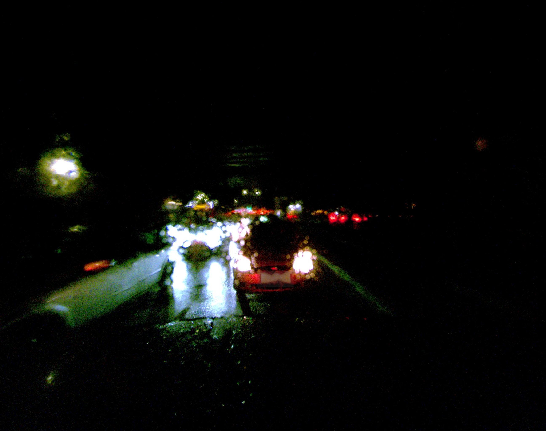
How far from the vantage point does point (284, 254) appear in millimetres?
3958

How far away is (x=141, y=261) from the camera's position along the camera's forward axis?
355cm

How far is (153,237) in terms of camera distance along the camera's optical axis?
427 cm

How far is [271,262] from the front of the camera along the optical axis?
3.68 metres

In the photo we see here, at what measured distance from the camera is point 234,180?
1874 centimetres

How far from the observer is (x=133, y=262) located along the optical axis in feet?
11.2

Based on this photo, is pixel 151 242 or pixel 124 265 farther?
pixel 151 242

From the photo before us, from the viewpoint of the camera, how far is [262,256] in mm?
3888

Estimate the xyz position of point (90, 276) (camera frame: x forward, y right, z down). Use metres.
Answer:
(2.39, -2.29, 0.73)

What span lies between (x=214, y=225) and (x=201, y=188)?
14.9 meters

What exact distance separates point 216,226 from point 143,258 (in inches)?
266

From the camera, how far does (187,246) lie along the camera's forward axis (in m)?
8.06

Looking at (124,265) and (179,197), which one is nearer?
(124,265)

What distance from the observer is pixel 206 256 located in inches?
322

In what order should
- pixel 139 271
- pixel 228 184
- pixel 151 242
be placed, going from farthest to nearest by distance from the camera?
pixel 228 184 → pixel 151 242 → pixel 139 271

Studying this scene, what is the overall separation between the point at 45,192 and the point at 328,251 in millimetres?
14646

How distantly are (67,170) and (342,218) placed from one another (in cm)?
2520

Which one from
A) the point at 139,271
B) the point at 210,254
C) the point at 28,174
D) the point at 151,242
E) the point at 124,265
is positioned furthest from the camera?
the point at 28,174

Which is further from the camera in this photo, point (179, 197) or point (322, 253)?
point (179, 197)

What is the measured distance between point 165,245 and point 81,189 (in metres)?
12.4

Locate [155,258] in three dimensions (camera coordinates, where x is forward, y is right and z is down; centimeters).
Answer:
(393, -242, 84)

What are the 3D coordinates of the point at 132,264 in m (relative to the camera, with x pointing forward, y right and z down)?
(3.34, -2.46, 0.82)

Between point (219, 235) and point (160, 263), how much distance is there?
4.44 meters
